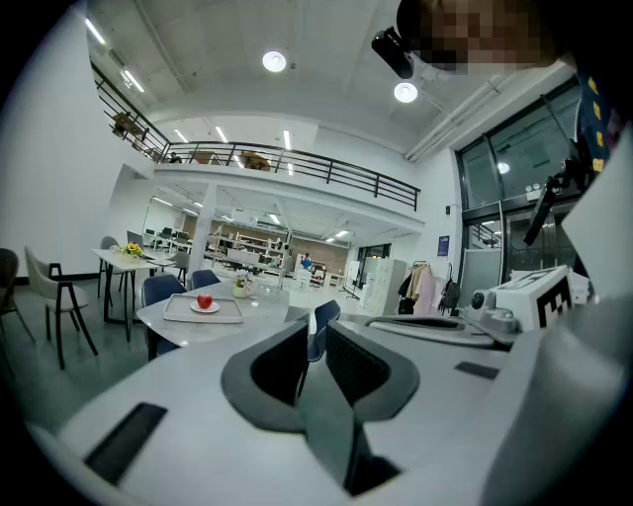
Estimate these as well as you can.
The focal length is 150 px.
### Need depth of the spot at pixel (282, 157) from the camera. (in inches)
About 132.7 inches.

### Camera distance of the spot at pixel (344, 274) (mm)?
Roughly 6590 millimetres from the viewpoint.

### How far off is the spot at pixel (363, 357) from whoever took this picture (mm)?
Estimated at 65 millimetres.

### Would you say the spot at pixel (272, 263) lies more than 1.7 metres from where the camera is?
Yep

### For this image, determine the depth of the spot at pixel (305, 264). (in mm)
It's 6123 millimetres away.

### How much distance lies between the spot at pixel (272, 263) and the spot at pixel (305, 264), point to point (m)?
My estimate is 2.780 metres.

